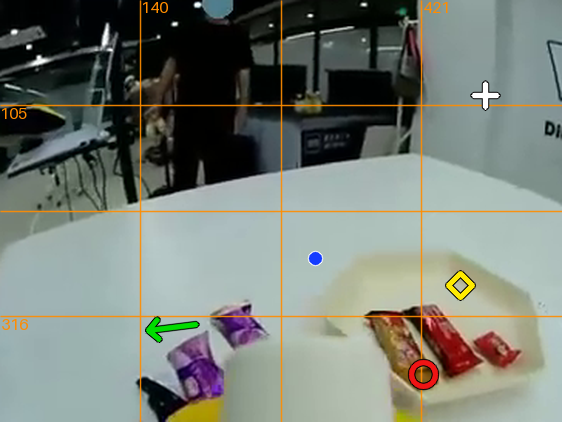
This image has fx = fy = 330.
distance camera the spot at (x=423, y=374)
Close to 20.6 centimeters.
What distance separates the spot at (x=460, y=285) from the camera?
It's roughly 32.3 centimeters from the lens.
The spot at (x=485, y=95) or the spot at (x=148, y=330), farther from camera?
The spot at (x=485, y=95), it's more distant.
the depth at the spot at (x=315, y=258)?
40.2 centimeters.
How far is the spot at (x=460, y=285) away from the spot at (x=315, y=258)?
Straight line: 18.0 centimeters.
